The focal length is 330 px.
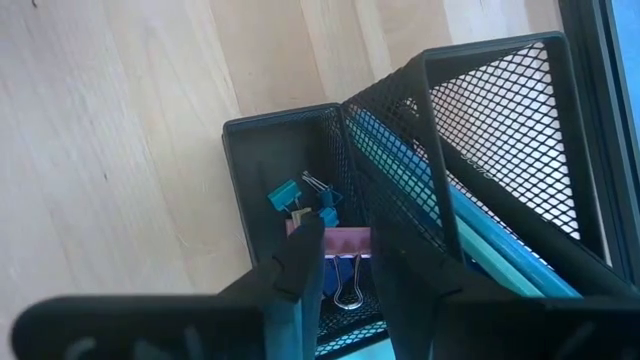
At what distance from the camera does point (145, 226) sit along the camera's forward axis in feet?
0.521

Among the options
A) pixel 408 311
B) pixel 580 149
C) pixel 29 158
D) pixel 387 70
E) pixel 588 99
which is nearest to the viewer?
pixel 408 311

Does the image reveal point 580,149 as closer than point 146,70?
Yes

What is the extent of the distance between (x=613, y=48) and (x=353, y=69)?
19.2 cm

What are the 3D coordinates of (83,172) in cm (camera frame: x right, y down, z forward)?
(-11.1, -0.4, 15.1)

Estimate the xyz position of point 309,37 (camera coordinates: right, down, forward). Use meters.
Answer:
(-0.007, -0.082, 0.185)

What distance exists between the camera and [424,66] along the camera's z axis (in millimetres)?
93

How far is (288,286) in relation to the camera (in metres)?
0.061

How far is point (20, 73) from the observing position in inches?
5.67

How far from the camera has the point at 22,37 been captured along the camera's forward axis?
144 mm

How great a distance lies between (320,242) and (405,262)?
23 mm

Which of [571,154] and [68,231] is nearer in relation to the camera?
[571,154]

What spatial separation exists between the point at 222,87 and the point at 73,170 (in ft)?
0.262

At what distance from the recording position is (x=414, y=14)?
0.674 feet

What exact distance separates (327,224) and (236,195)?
0.049 meters

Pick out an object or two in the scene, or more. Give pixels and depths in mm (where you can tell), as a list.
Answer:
- black mesh organizer [480, 120]
- pink binder clip [345, 245]: 103 mm

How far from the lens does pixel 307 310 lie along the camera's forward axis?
70mm

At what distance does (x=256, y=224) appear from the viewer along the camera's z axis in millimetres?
172
